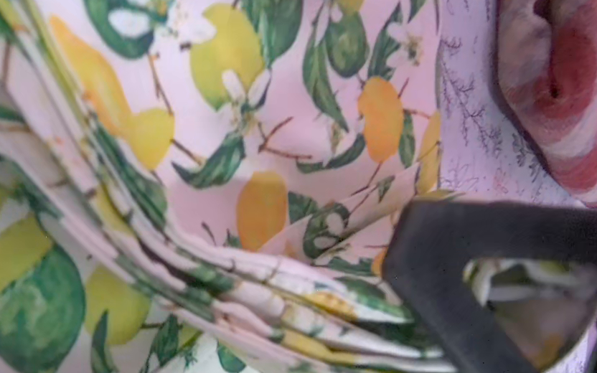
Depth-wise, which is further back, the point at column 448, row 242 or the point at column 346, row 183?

The point at column 346, row 183.

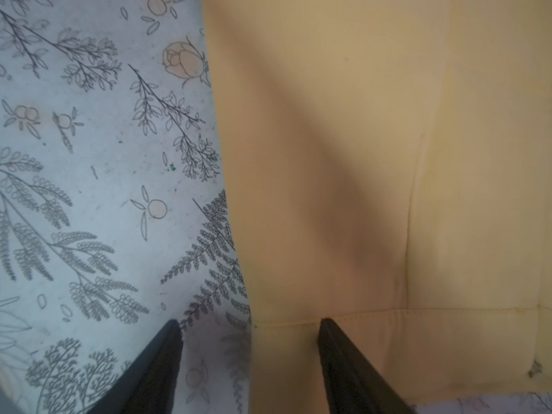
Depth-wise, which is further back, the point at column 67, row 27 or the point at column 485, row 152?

The point at column 485, row 152.

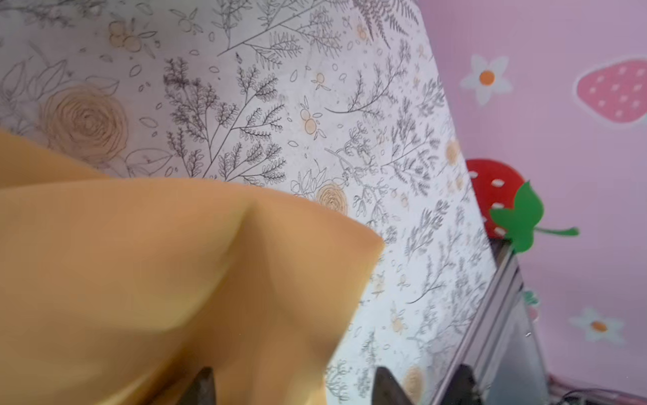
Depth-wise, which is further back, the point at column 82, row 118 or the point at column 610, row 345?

The point at column 610, row 345.

